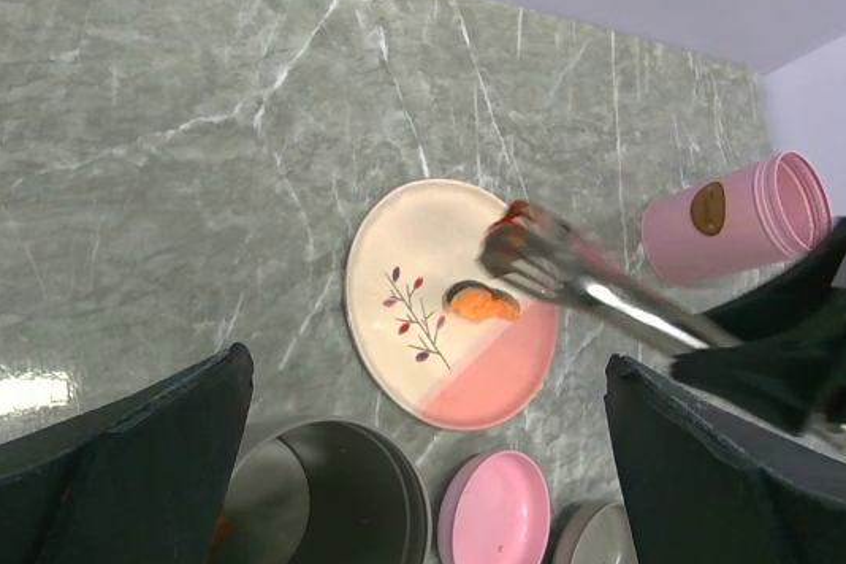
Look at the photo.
Horizontal alignment with the plate seen at (461, 374) requires moving which way, left or right?

Right.

Looking down the gripper's axis, how far ahead of the tips is the plate seen at (461, 374)?

Approx. 18.8 cm.

